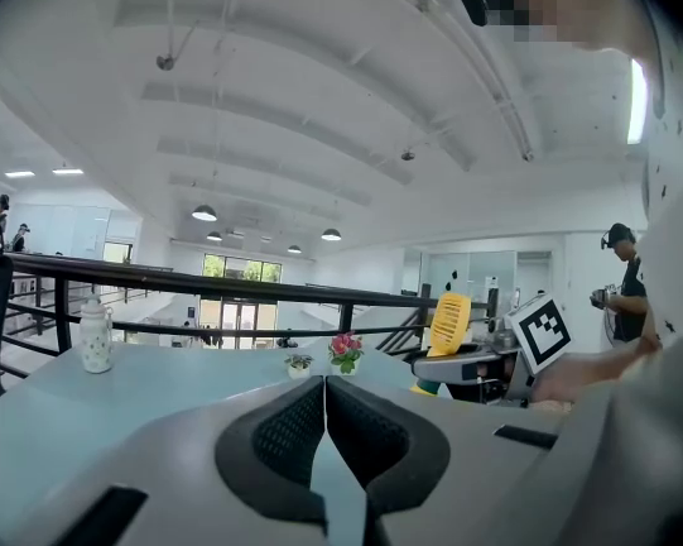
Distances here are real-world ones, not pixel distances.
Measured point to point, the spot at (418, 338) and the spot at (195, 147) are 6.1m apart.
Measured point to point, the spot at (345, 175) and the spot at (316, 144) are 1.2m apart.
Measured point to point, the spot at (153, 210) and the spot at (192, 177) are 1.5m apart.
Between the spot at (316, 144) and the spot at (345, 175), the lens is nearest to the spot at (316, 144).
